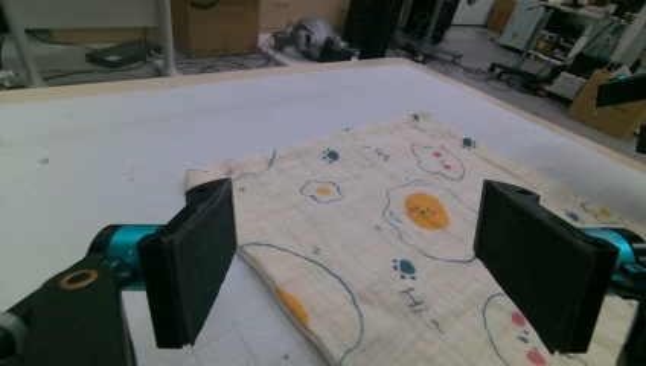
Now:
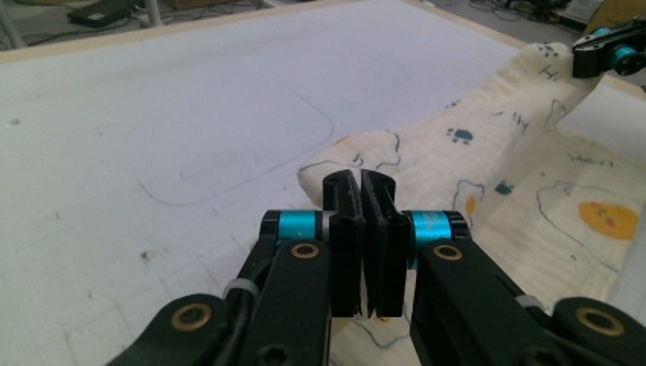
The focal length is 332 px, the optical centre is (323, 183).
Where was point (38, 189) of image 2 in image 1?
[61, 235]
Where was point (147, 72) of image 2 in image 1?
[176, 119]
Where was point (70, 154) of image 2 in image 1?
[97, 198]
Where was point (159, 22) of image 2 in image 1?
[173, 67]
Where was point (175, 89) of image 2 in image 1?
[205, 138]
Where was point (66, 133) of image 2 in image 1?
[93, 175]
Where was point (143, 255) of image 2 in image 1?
hidden
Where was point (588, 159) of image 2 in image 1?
hidden
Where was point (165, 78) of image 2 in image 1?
[194, 126]
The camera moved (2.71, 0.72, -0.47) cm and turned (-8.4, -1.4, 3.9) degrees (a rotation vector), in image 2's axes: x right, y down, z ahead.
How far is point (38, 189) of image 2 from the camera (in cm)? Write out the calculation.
Same point in image 1: (61, 235)
Lens distortion: small
With the camera's turn undone = (61, 235) rotated by (8.4, 1.4, -3.9) degrees = (80, 202)
Shift in x = 80 − 38 = 42 px
Pixels from centre = 80 − 323 = -243 px
Depth = (focal length × move right − pixels from centre × move ahead) / shift = (332 × 2.71 − (-243) × (-0.47)) / 42 = (899.72 − 114.21) / 42 = 785.51 / 42 = 18.7 cm
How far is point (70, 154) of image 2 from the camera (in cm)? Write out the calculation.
Same point in image 1: (97, 198)
Lens distortion: small
With the camera's turn undone = (97, 198) rotated by (8.4, 1.4, -3.9) degrees = (108, 164)
Shift in x = 108 − 70 = 38 px
Pixels from centre = 108 − 323 = -215 px
Depth = (focal length × move right − pixels from centre × move ahead) / shift = (332 × 2.71 − (-215) × (-0.47)) / 38 = (899.72 − 101.05) / 38 = 798.67 / 38 = 21.0 cm
